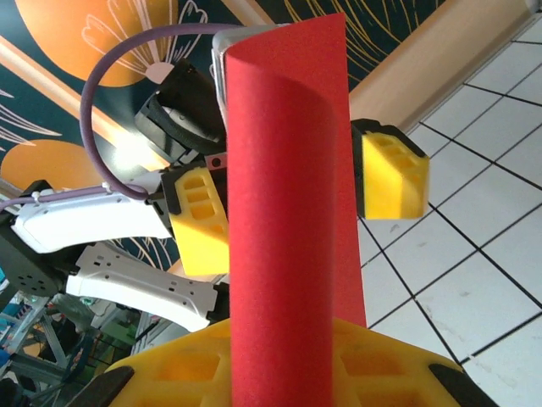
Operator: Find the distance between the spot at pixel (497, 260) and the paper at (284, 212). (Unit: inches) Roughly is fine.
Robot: ~17 inches
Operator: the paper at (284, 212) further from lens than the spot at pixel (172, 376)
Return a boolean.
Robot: False
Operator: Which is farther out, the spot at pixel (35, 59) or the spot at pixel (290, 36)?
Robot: The spot at pixel (35, 59)
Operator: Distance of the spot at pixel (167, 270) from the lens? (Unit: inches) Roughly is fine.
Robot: ~33 inches
